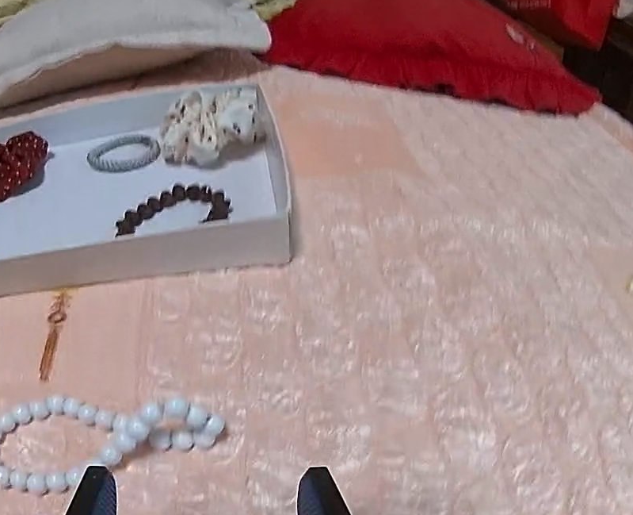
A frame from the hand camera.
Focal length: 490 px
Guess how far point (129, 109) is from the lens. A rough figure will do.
Judging by eye, point (129, 109) is 39 cm from the camera.
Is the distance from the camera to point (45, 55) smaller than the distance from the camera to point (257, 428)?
Nope.
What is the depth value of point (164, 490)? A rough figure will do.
The camera depth at point (164, 490) is 17 cm.
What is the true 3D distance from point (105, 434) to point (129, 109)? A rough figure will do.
Point (129, 109) lies at a distance from point (105, 434) of about 30 cm.
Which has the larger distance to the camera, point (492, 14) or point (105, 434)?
Seen from the camera, of point (492, 14) and point (105, 434) the further one is point (492, 14).
